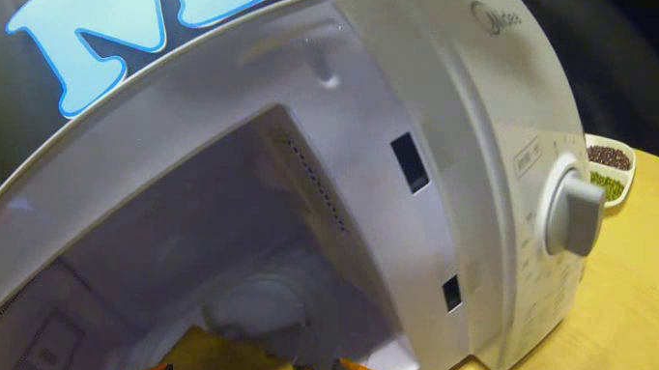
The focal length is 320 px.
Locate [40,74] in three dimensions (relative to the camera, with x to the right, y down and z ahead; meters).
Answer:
(-0.377, -0.215, 0.282)

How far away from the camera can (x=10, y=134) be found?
0.912ft

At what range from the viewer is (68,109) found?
1.015 ft

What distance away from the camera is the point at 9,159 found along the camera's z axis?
282mm

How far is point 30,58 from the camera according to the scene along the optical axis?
0.269 metres

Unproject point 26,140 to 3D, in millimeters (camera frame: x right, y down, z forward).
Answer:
(-407, -104, 291)

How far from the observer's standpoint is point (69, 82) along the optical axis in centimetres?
30.2

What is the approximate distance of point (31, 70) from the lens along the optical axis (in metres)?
0.274

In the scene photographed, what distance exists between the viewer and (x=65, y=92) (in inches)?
11.93

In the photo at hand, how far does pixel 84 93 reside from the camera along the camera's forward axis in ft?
1.030

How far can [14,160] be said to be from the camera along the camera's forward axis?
28.6 centimetres

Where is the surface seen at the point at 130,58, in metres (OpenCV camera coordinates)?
(-0.238, -0.208, 0.328)
